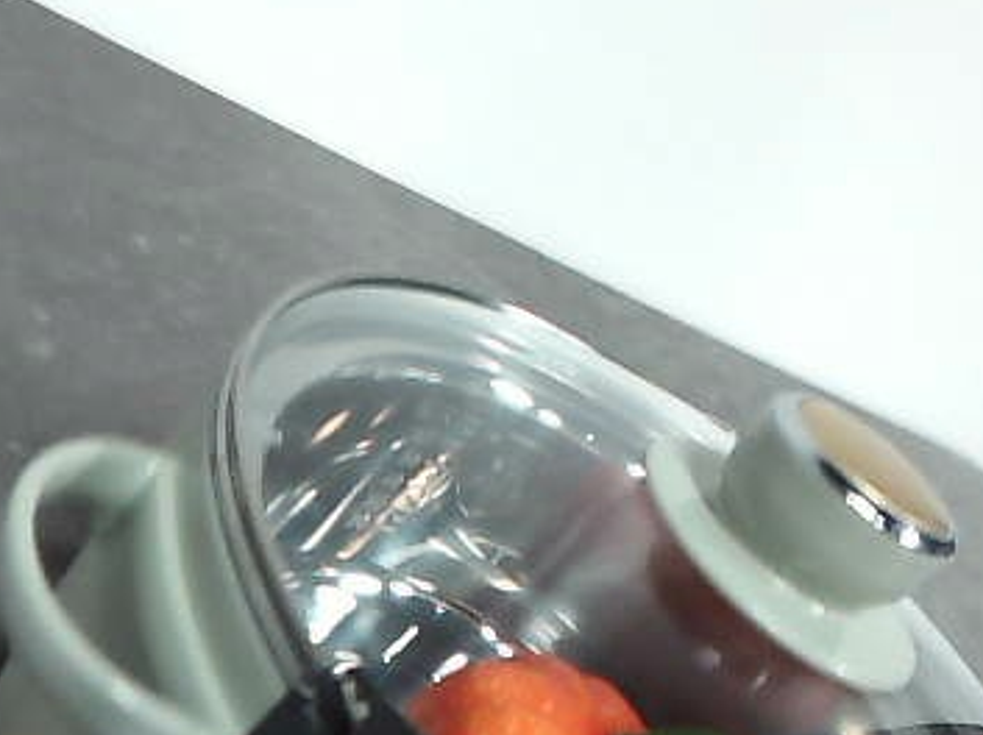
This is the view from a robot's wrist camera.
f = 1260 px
Hand placement for shoving the lid away from the gripper: left or right side of it, from the camera's view?
Left
Is the gripper's right side, from the camera's view, the side facing the lid?
Yes
